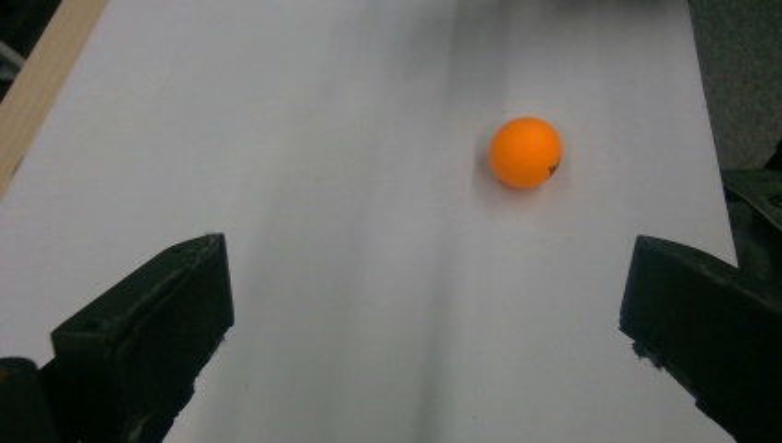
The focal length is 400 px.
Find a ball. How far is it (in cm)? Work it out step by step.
Position in the image: (524, 154)
Endpoints: (498, 179), (551, 125)
Size in pixels = sqrt((551 - 498)^2 + (179 - 125)^2) = 76 px
Actual size: about 4.0 cm
Depth = focal length * actual size / size in pixels = 400 * 4.0 / 76 = 21.1 cm
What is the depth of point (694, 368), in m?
0.071
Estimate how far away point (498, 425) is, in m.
0.197
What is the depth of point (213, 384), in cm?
22.7
